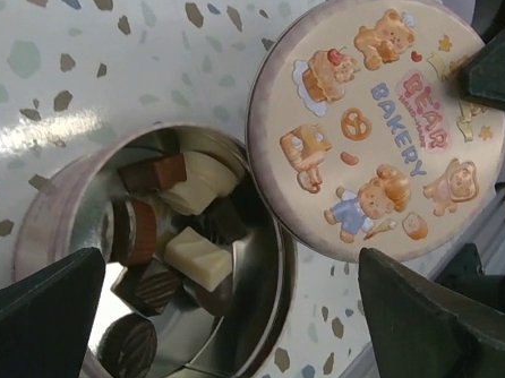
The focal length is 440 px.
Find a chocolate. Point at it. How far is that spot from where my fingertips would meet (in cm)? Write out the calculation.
Where the fingertips would meet: pixel (228, 256), depth ≈ 14.8 cm
Chocolate: pixel (128, 346), depth ≈ 22.2 cm
Forward = object depth - fingertip depth = 22.2 - 14.8 = 7.4 cm
Right of the fingertips ≈ -5.5 cm
Down from the fingertips ≈ 5.8 cm
Straight-line distance = √(forward² + right² + down²) = √(7.4² + (-5.5)² + 5.8²) = 10.9 cm
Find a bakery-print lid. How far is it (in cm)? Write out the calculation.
Position in the image: (370, 156)
Edges: (332, 0), (416, 256)
Span in pixels = √((416 - 332)² + (256 - 0)²) = 269 px
True span ≈ 13.0 cm
Distance from the camera = focal length × true span / span in pixels = 440 × 13.0 / 269 = 21.3 cm
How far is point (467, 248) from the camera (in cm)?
55.6
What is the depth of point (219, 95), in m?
0.321
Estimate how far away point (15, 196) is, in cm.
21.8
